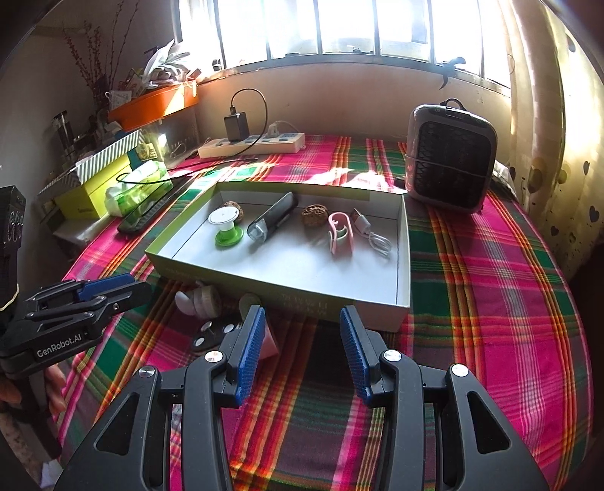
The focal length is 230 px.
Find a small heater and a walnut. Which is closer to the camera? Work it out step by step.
Small heater: pixel (452, 145), depth: about 20.5 cm
Walnut: pixel (315, 215), depth: about 23.8 cm
Comparison: 20.5 < 23.8
Answer: small heater
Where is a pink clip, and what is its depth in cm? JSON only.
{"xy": [338, 220], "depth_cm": 24.2}
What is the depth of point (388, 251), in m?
0.22
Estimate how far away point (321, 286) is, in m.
0.20
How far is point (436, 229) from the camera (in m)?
0.24
